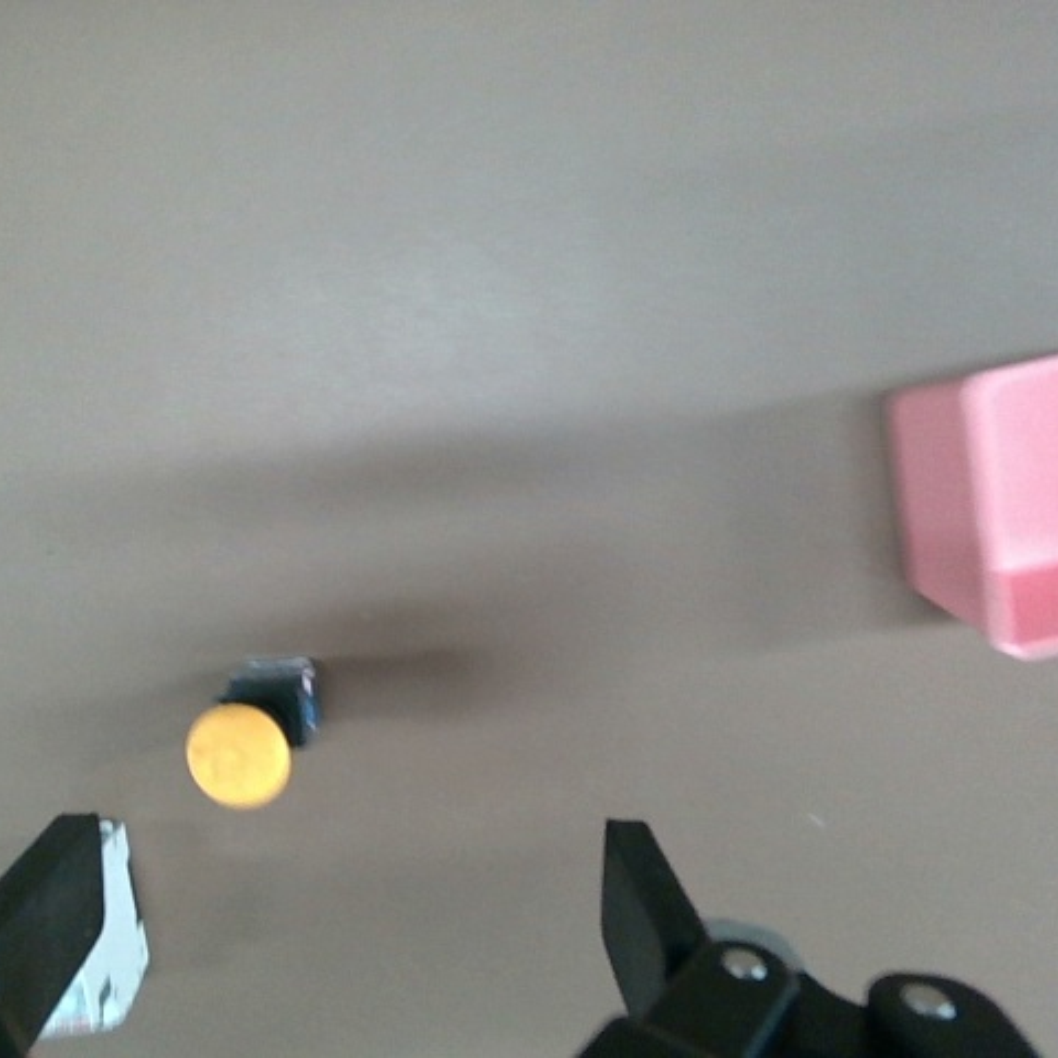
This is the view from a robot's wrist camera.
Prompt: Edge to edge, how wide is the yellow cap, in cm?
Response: Approximately 3.8cm

